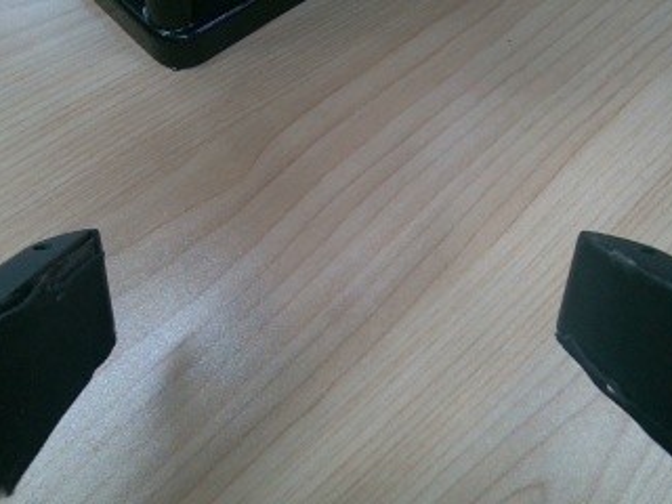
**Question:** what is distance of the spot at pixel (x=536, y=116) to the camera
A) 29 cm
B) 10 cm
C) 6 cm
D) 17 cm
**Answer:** D) 17 cm

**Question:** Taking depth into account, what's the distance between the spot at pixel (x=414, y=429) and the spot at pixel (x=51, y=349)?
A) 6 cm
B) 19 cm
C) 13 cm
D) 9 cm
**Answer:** D) 9 cm

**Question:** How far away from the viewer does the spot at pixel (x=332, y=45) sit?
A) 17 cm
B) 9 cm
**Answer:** A) 17 cm

